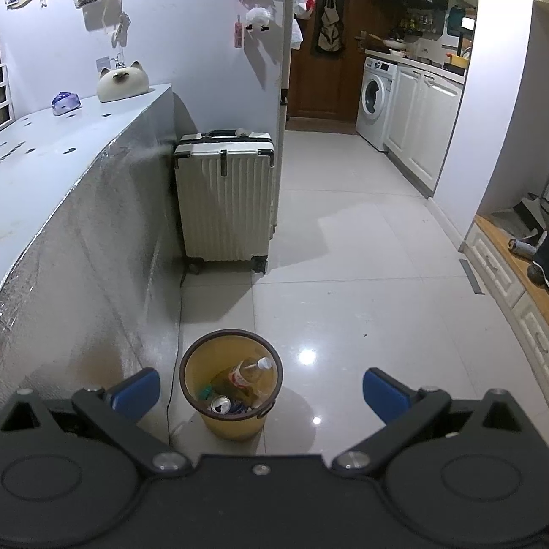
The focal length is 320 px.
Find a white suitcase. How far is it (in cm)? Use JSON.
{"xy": [225, 180], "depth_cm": 102.6}
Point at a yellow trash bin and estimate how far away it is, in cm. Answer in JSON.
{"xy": [218, 351], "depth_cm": 84.2}
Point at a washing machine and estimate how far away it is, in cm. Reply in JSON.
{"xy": [380, 73], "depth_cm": 207.6}
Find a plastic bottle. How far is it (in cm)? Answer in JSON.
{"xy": [237, 382], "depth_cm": 81.4}
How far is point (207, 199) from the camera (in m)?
1.08
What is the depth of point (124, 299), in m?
0.57
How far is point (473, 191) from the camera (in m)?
1.34
